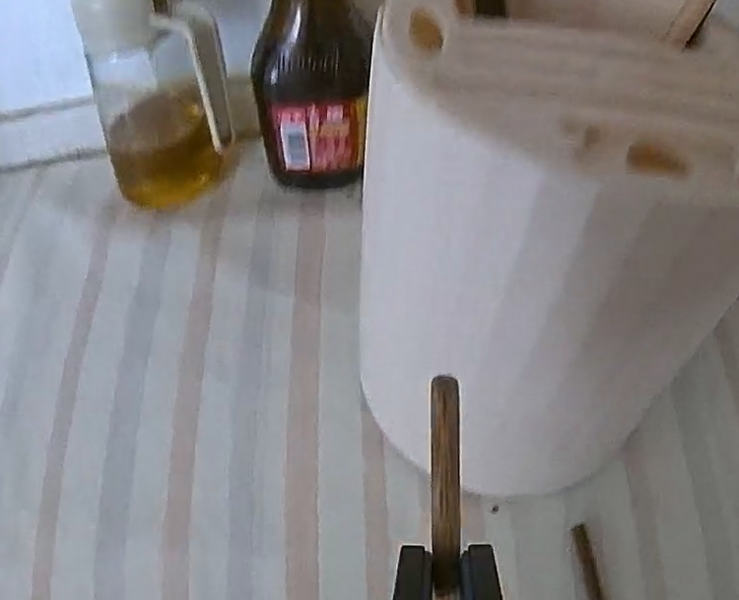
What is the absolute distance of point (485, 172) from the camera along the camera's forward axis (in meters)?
0.134

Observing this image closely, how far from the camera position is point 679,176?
12.8 centimetres

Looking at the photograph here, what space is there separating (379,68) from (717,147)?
92mm

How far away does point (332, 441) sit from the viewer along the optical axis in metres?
0.312

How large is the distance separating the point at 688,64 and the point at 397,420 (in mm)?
195

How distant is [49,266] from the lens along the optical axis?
38.6cm

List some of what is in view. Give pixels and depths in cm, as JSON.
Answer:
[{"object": "tall white slotted utensil holder", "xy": [563, 286], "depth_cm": 15.0}, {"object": "brown wooden chopstick", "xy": [443, 464], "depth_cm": 12.6}]

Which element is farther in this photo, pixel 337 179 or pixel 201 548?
pixel 337 179

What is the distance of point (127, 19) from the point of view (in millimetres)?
288

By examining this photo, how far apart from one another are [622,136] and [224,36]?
1.089ft

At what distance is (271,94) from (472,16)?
176 millimetres

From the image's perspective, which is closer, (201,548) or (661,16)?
(661,16)

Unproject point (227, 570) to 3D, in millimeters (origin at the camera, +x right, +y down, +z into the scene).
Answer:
(-74, 130, 273)

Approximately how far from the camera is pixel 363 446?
310 mm

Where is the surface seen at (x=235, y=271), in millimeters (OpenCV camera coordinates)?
(-85, -20, 377)

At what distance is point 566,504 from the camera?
0.290m

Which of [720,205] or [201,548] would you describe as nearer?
[720,205]

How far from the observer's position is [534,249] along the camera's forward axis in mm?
144
